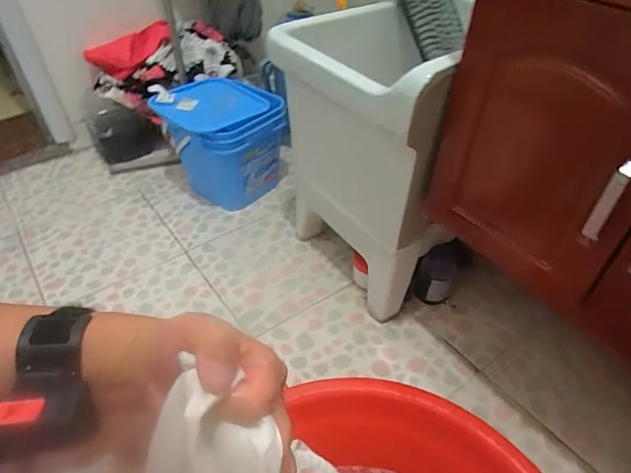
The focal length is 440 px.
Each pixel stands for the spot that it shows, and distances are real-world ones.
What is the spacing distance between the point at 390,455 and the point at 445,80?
0.501 m

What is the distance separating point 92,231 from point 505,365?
1013 millimetres

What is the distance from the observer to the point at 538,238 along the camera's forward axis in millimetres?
585

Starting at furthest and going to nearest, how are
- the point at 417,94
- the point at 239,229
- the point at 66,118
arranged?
the point at 66,118 > the point at 239,229 > the point at 417,94

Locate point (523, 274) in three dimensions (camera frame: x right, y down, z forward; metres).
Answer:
(0.297, 0.055, 0.638)

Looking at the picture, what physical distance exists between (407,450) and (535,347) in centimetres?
40.4

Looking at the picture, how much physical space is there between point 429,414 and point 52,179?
4.184 ft

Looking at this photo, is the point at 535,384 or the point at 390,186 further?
the point at 535,384

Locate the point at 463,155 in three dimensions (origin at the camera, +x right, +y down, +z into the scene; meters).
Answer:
(0.197, -0.108, 0.595)

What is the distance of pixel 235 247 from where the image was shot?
1.088 metres

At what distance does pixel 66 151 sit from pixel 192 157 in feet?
1.783

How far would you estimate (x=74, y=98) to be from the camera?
4.382 ft

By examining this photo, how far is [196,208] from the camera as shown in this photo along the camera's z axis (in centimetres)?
120.6

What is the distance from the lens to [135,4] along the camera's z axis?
3.990 feet

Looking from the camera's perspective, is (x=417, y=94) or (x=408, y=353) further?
(x=408, y=353)

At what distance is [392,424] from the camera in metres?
0.596

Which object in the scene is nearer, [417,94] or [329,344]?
[417,94]

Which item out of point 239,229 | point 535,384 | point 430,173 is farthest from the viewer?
point 239,229

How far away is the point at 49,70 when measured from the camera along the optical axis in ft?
4.239

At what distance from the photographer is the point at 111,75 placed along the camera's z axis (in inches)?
50.98

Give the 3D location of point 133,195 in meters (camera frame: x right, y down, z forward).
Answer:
(-0.521, -0.116, 1.252)

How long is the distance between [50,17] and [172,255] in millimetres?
766

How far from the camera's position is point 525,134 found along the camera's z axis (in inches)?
20.83
